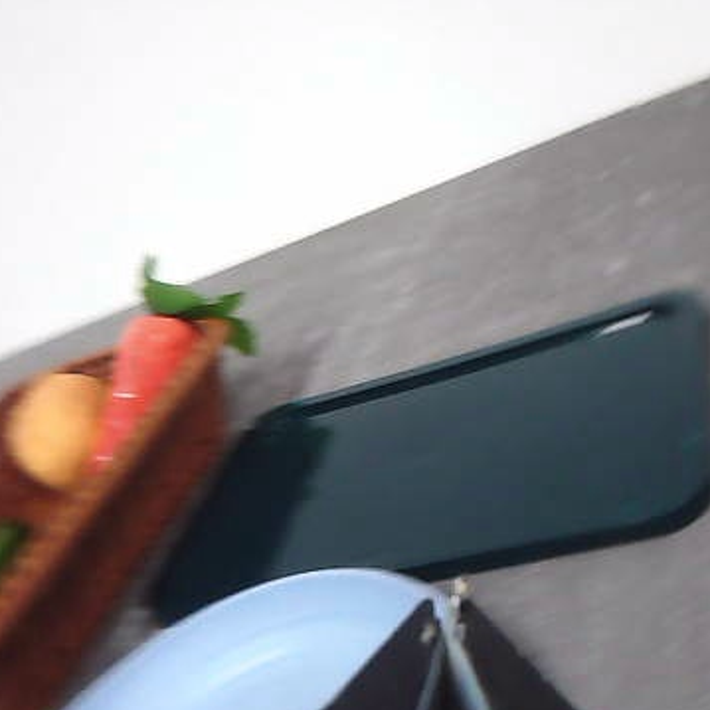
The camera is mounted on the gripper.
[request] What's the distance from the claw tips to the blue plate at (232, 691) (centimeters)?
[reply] about 25 cm
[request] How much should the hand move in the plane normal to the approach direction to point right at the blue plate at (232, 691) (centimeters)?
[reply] 8 cm left, 14 cm down
